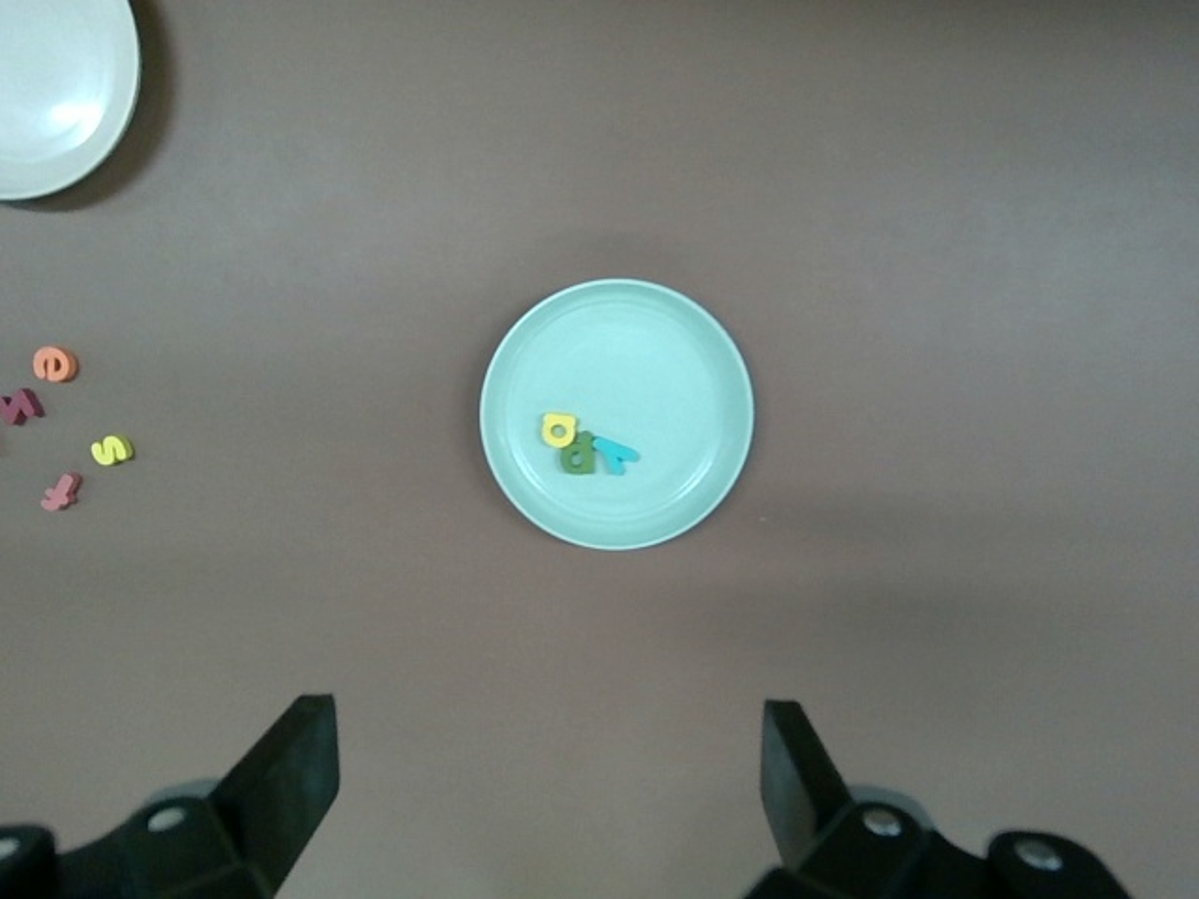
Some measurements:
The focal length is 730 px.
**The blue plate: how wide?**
about 19.8 cm

